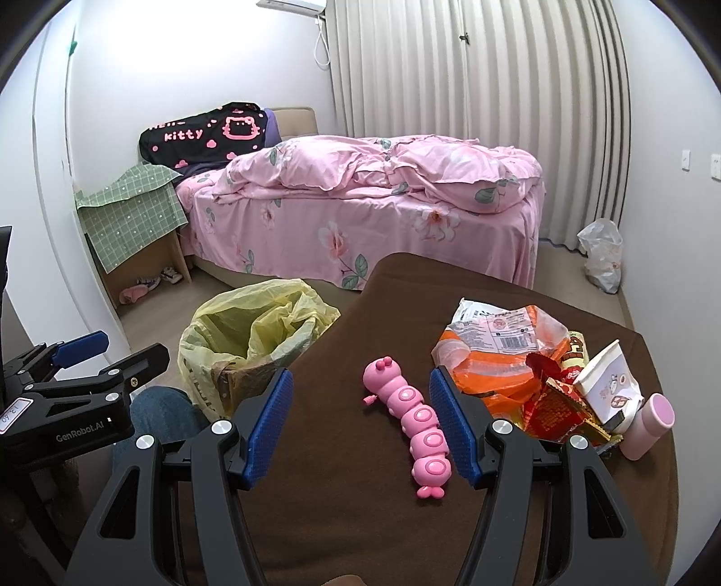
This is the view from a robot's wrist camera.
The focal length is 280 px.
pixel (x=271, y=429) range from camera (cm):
8.8
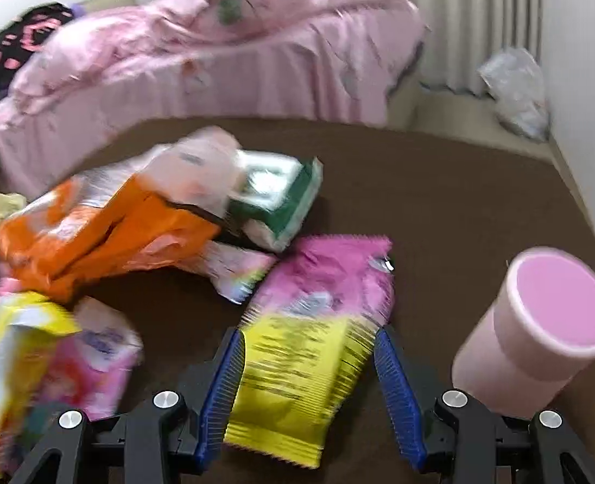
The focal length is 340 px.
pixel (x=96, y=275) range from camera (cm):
15.9
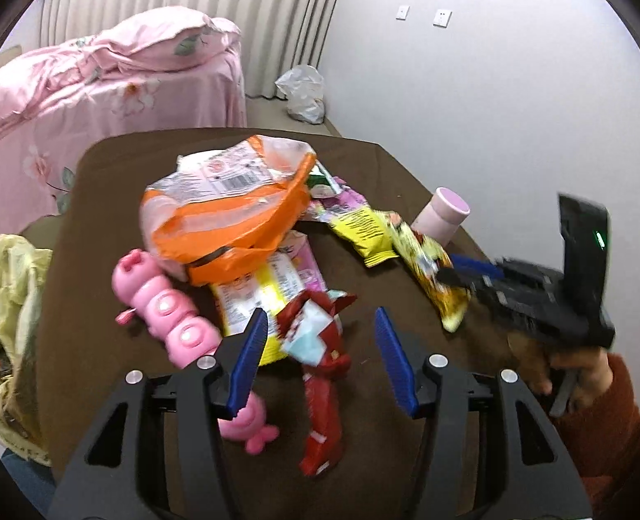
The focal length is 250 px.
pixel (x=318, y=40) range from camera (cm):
150.3
